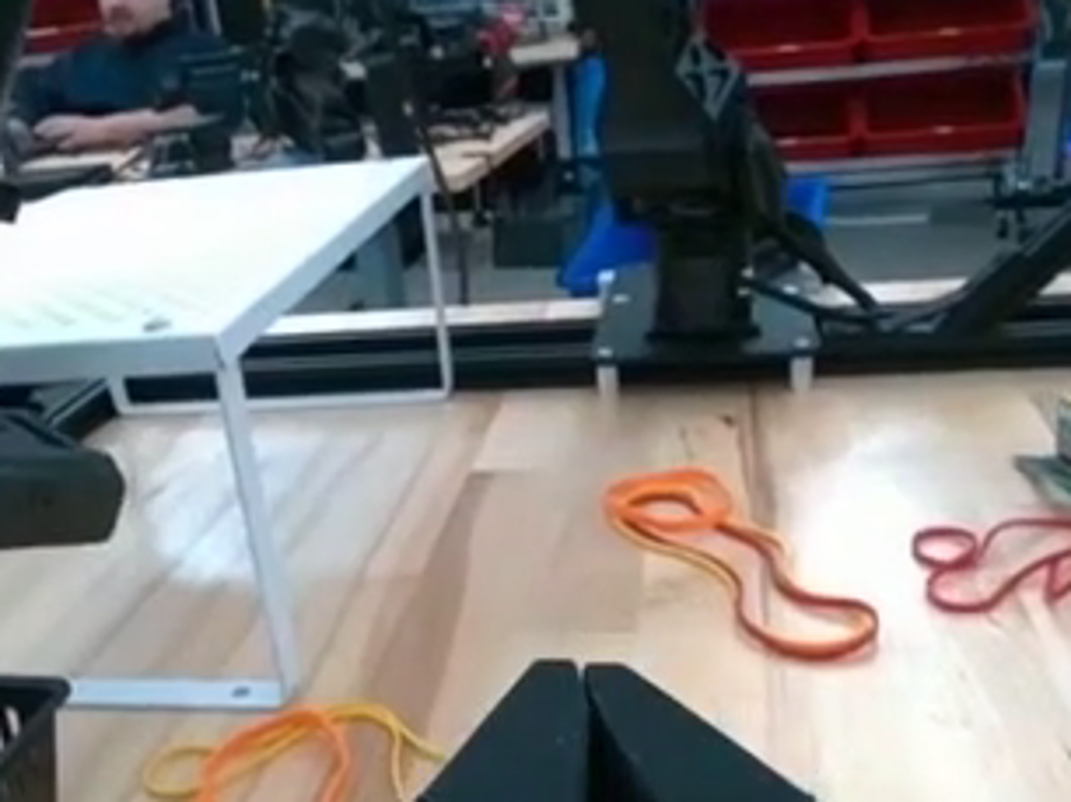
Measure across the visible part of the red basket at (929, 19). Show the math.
Actual size ≈ 50.7 cm
Opposite edges: (858, 22), (1033, 10)
Size in pixels = √((1033 - 858)² + (22 - 10)²) = 175 px
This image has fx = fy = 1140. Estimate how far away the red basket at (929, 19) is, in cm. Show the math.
Depth = focal length × actual size / size in pixels = 1140 × 50.7 / 175 = 330.3 cm
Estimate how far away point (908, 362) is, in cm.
62.6
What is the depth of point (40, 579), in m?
0.517
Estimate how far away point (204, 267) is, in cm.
42.6
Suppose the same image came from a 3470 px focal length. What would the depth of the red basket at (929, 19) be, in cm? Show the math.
Depth = focal length × actual size / size in pixels = 3470 × 50.7 / 175 = 1005.3 cm
